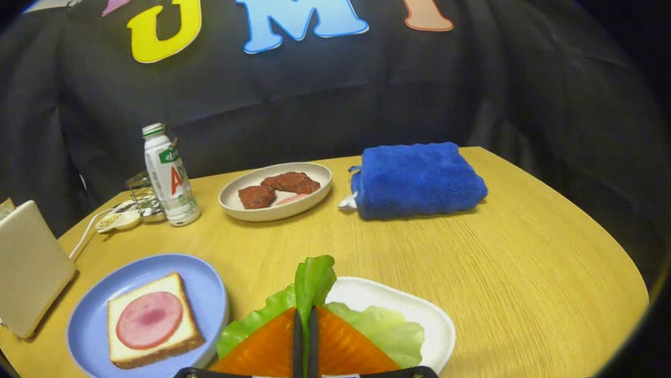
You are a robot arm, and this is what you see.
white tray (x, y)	(420, 309)
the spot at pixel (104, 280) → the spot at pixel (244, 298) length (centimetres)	18
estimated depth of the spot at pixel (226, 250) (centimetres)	31
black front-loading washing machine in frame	N
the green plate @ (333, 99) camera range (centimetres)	no green plate in this image
